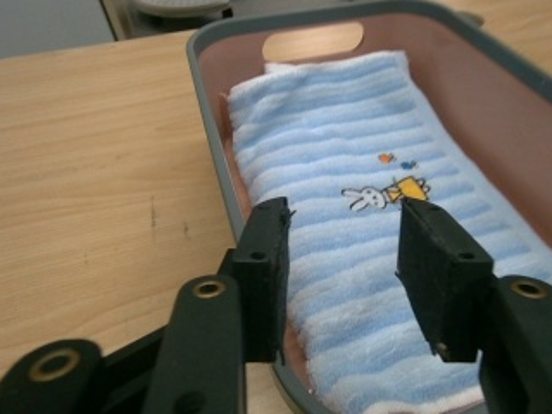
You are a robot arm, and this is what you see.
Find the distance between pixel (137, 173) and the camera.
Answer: Roughly 30 cm
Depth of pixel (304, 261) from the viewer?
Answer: Roughly 20 cm
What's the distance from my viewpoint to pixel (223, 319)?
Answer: Roughly 6 cm
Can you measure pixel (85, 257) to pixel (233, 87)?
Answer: Roughly 15 cm
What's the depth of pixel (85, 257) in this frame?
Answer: Roughly 25 cm
